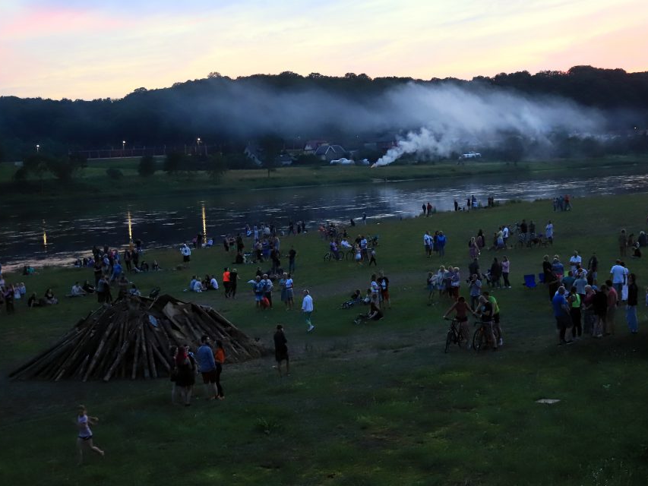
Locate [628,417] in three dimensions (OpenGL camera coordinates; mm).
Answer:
(5472, -3132, -13513)

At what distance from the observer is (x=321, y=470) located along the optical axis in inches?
501

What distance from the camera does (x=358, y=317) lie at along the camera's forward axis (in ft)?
85.5

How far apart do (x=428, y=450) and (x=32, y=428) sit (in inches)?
349

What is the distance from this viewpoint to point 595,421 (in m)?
13.5

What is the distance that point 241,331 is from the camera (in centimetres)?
2351

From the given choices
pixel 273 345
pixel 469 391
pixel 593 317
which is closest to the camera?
pixel 469 391

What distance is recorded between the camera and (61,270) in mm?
45342

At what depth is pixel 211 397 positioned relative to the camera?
17349mm

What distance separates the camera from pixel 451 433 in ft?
45.2

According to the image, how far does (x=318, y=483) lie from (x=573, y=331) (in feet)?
31.5

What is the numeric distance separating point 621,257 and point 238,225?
44542 mm

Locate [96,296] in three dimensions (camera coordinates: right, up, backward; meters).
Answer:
(-10.52, -2.47, -35.05)

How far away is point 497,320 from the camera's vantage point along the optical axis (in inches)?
783

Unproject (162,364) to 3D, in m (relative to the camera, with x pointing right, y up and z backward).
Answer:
(-4.53, -3.43, -21.33)

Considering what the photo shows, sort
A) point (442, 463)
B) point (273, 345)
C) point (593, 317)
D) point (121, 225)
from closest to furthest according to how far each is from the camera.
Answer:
point (442, 463) → point (593, 317) → point (273, 345) → point (121, 225)

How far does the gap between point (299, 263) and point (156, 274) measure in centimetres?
766

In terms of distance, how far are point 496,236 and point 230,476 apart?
94.9ft

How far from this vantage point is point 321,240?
4963 centimetres

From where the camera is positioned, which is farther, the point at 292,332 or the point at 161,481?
the point at 292,332

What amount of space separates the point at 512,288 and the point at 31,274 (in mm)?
29058

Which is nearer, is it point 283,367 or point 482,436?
point 482,436

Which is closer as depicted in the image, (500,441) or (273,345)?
(500,441)
